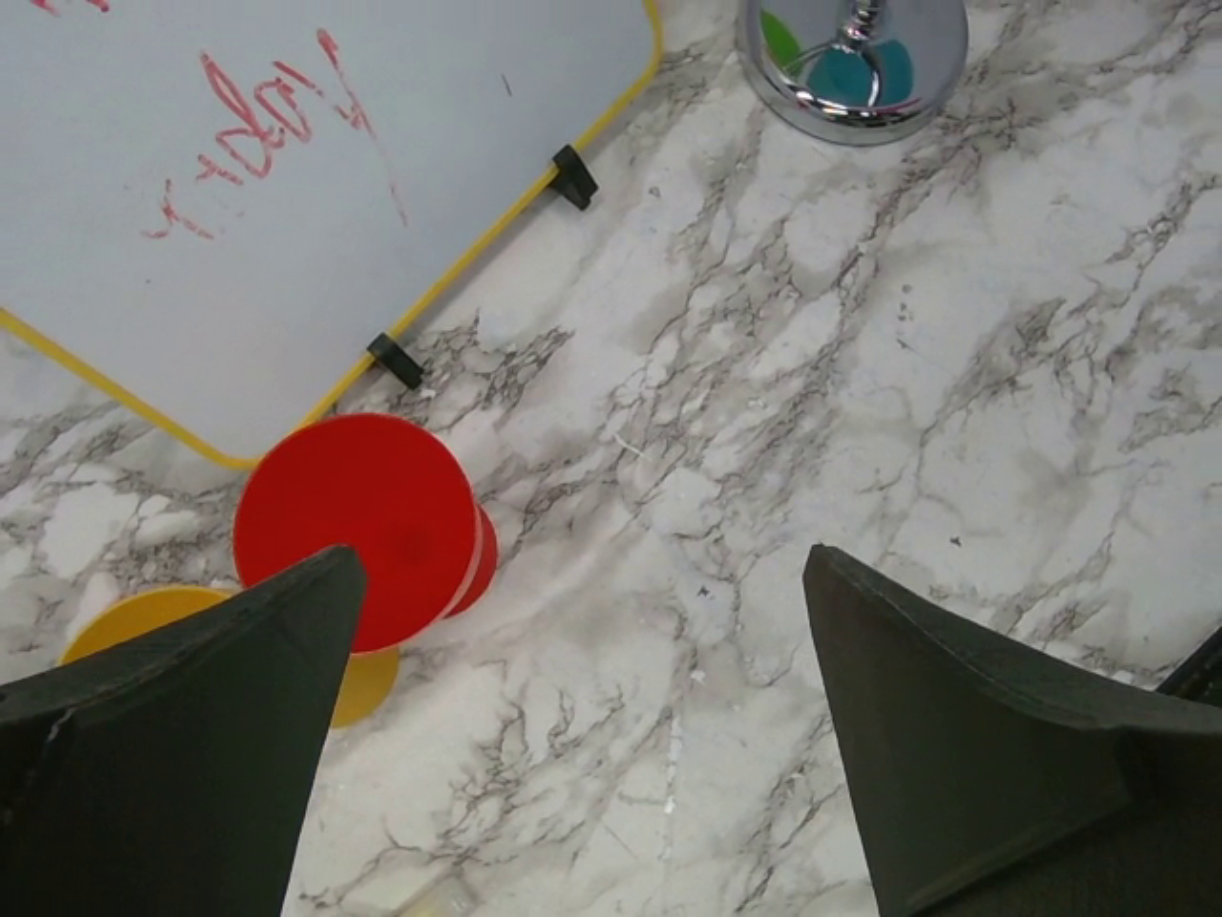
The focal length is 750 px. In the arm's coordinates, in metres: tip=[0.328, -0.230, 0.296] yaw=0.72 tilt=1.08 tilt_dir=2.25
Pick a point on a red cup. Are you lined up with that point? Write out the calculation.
Red cup: at (367, 482)
Spot straight below the gripper: (572, 600)
Error right in the image ≈ -0.074 m
Error up in the image ≈ 0.037 m
Image right, in the arm's axes = (cos(yaw), sin(yaw)) = (cos(0.72), sin(0.72)) = (0.752, 0.659)
Image up, in the arm's axes = (-sin(yaw), cos(yaw)) = (-0.659, 0.752)
Move = error right × image right + error up × image up = -0.074 × (0.752, 0.659) + 0.037 × (-0.659, 0.752) = (-0.080, -0.021) m
Target = tip + move = (0.328, -0.230) + (-0.080, -0.021) = (0.248, -0.251) m
Distance to move = √((-0.080)² + (-0.021)²) = 0.083 m
Lined up (within 0.02 m)? 0.083 ≥ 0.02, so no
